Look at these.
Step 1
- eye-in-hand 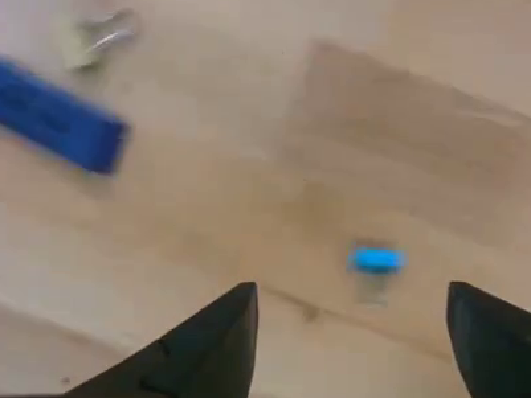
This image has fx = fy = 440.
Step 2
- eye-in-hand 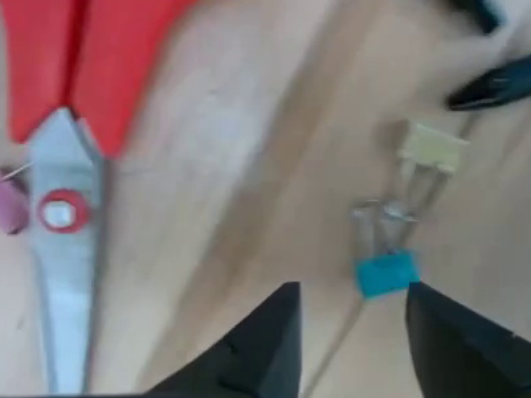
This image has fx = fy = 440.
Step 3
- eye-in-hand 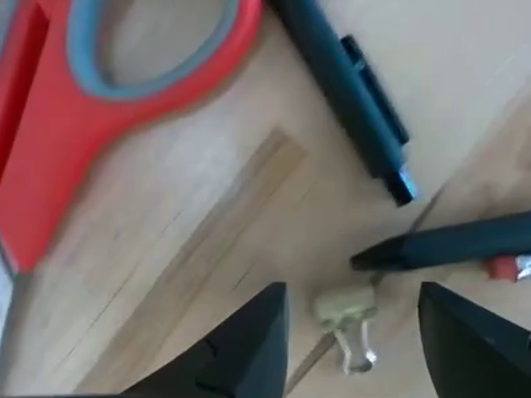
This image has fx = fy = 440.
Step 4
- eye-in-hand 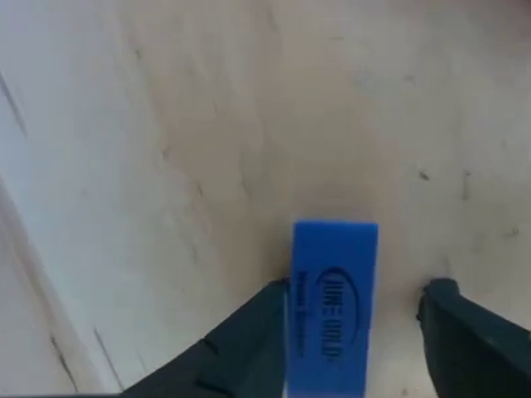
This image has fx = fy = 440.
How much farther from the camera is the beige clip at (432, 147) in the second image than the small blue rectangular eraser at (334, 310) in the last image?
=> 2.1 cm
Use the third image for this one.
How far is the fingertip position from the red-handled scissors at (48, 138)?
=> 8.2 cm
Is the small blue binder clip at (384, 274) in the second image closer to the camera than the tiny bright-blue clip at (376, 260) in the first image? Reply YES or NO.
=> YES
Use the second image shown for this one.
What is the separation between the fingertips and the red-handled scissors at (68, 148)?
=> 8.1 cm
